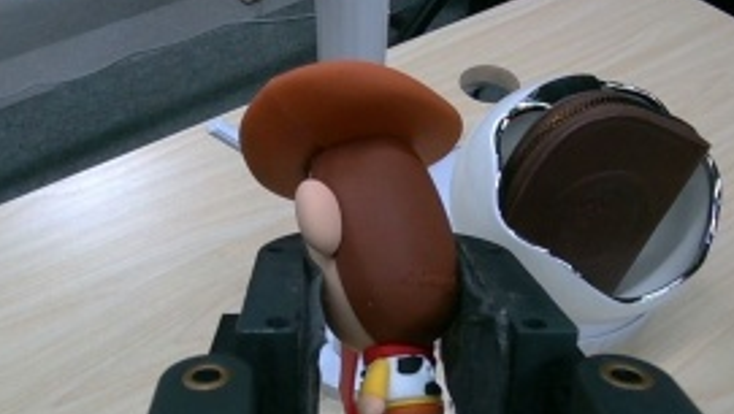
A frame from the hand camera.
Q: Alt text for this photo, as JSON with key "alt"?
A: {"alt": "A robot gripper holds a toy cowboy figure with a brown hat above a light wooden table, beside a white rounded object with a brown disc-like piece inside."}
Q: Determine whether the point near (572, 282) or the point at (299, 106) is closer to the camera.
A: point at (299, 106)
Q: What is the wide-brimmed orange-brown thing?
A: A toy figure's cowboy hat
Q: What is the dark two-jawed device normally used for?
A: It is used to grasp and hold objects.
